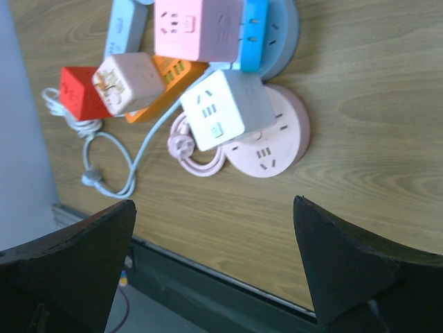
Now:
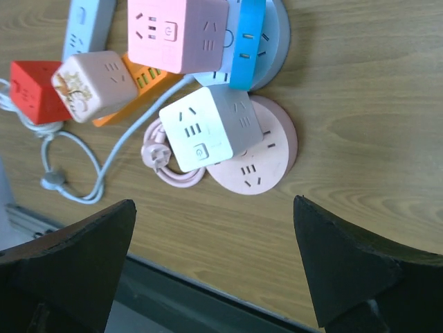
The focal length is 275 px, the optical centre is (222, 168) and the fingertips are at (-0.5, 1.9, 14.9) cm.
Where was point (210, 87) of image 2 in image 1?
[224, 70]
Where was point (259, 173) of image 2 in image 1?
[274, 155]
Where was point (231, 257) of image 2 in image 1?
[251, 246]
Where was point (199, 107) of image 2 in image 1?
[214, 89]
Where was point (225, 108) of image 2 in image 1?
[237, 89]
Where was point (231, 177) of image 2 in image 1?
[248, 161]
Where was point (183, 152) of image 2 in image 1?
[201, 132]
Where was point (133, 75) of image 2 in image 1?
[161, 73]
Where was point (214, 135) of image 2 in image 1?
[228, 113]
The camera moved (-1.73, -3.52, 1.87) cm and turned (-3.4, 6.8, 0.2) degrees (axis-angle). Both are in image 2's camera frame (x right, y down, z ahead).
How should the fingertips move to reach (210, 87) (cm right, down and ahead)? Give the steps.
In image 1: (224, 70)
Lens distortion: small
Corrected for the turn = (224, 70) rotated by (3.4, -6.8, -0.2) degrees = (191, 51)
Parallax in y = 51 - 87 = -36 px
Pixels from centre = 51 - 168 = -117 px
Depth = (focal length * move down - pixels from centre * move ahead) / parallax = (275 * (-3.52) - (-117) * 1.87) / (-36) = (-968 - (-218.79)) / (-36) = -749.21 / (-36) = 20.8 cm
Right of the camera = (x - centre x) * depth / focal length = (210 - 222) * 20.8 / 275 = -0.9 cm
Down from the camera = (y - centre y) * depth / focal length = (87 - 168) * 20.8 / 275 = -6.1 cm
From the fingertips = (right, down, depth) - fingertips = (-0.9, -6.1, 20.8) - (-0.5, 1.9, 14.9) = (-0.4, -8.0, 5.9) cm
Between the fingers? no
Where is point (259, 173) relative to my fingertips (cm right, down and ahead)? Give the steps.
In image 1: (274, 155)
Lens distortion: small
Corrected for the turn = (274, 155) rotated by (3.4, -6.8, -0.2) degrees = (241, 139)
Parallax in y = 139 - 173 = -34 px
Pixels from centre = 139 - 168 = -29 px
Depth = (focal length * move down - pixels from centre * move ahead) / parallax = (275 * (-3.52) - (-29) * 1.87) / (-34) = (-968 - (-54.23)) / (-34) = -913.77 / (-34) = 26.9 cm
Right of the camera = (x - centre x) * depth / focal length = (259 - 222) * 26.9 / 275 = 3.6 cm
Down from the camera = (y - centre y) * depth / focal length = (173 - 168) * 26.9 / 275 = 0.5 cm
From the fingertips = (right, down, depth) - fingertips = (3.6, 0.5, 26.9) - (-0.5, 1.9, 14.9) = (4.1, -1.4, 12.0) cm
Between the fingers? no
